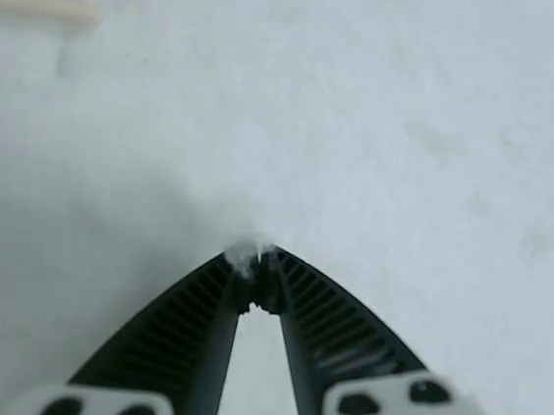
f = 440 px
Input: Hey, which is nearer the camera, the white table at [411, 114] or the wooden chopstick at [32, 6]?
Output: Pretty sure it's the wooden chopstick.
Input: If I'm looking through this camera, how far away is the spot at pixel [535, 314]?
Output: Somewhere near 201 mm.
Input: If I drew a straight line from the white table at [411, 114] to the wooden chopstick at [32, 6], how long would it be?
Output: Roughly 143 mm in a straight line.
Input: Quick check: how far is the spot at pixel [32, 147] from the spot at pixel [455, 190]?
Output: 161 mm
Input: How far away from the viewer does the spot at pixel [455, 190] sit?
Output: The spot at pixel [455, 190] sits about 188 mm away.
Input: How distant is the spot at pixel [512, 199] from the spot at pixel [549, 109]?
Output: Looks like 48 mm.
